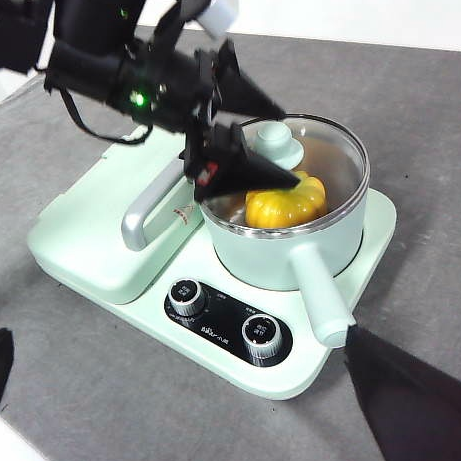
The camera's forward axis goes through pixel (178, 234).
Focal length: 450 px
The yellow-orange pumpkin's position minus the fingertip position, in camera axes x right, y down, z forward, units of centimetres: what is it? 10.3, -5.8, 31.2
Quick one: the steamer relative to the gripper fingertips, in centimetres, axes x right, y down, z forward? 8.8, -0.9, 26.9
